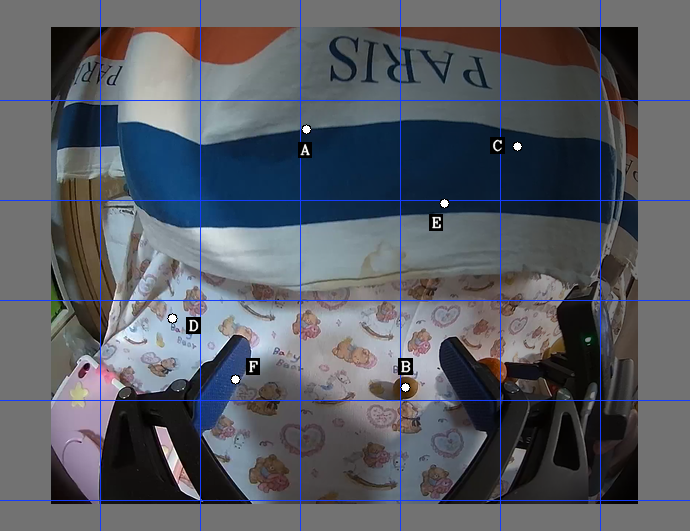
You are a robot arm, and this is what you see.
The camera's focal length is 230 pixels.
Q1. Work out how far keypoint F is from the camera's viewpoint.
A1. About 0.086 m.

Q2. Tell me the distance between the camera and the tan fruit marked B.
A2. About 0.189 m.

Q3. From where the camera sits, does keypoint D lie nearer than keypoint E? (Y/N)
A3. N.

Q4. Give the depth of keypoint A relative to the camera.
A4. About 0.118 m.

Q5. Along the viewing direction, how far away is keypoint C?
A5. About 0.106 m.

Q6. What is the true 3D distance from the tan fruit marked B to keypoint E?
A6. About 0.166 m.

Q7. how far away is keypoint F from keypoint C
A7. About 0.223 m.

